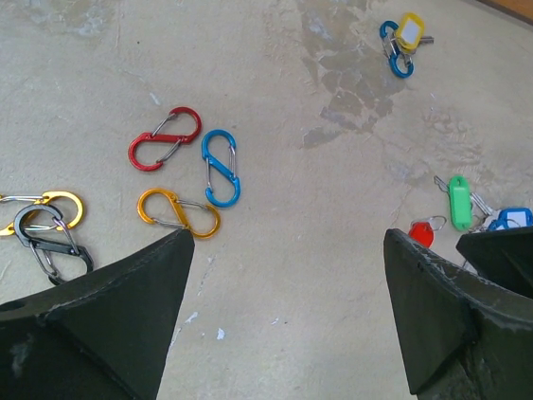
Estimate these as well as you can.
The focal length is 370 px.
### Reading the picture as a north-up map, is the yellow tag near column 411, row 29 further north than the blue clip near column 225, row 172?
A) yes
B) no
A

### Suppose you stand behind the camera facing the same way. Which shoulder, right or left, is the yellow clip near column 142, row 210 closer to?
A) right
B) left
B

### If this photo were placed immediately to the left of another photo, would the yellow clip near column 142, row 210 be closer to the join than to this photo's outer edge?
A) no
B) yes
A

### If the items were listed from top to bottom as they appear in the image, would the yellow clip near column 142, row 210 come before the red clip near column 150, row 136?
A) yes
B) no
B

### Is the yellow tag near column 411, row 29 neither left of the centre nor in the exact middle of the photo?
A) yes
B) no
A

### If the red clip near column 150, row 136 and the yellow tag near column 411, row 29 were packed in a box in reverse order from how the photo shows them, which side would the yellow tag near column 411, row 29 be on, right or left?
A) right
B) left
B

